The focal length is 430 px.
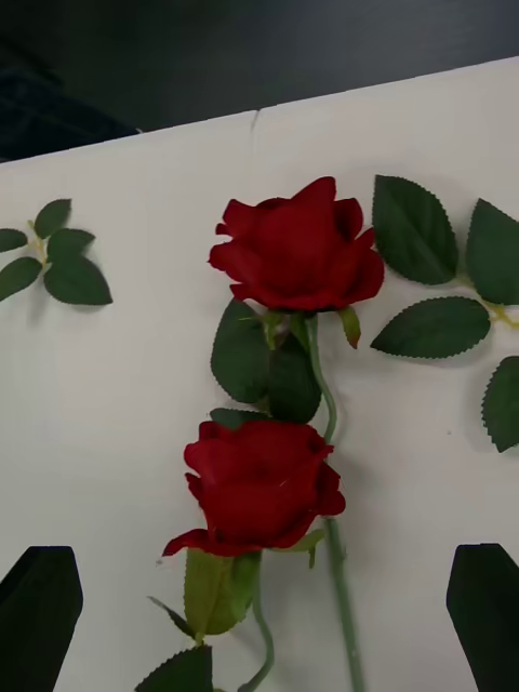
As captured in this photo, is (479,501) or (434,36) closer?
(479,501)

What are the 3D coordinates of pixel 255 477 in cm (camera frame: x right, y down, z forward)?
(0.1, 6.0, 19.5)

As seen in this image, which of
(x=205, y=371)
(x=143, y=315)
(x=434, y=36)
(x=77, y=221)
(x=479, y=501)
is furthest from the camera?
(x=434, y=36)

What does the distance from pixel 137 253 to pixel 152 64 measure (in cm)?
137.8

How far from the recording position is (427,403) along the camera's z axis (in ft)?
0.737

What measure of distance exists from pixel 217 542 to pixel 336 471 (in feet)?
0.270

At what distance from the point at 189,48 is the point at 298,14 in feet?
1.225

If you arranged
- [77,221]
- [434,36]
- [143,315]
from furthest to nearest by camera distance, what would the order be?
1. [434,36]
2. [77,221]
3. [143,315]

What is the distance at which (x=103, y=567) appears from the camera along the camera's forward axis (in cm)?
32.8

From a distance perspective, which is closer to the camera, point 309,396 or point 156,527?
point 309,396

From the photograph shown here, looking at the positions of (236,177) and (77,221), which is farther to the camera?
(77,221)

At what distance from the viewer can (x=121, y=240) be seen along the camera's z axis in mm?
349

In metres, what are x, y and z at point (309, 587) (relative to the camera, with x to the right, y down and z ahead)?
(0.033, 0.141, 0.247)

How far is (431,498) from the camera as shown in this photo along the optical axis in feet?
0.721

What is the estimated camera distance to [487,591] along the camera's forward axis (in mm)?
83

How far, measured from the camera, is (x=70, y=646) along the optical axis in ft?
1.109

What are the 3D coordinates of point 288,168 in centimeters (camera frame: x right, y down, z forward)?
(2.2, -11.8, 27.8)

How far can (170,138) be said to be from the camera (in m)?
0.332

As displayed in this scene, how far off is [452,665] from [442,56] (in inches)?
44.64

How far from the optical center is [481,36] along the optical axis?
899 millimetres

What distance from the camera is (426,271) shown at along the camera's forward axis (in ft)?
0.745

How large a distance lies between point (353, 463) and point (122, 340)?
20.1cm

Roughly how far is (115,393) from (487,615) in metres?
0.299
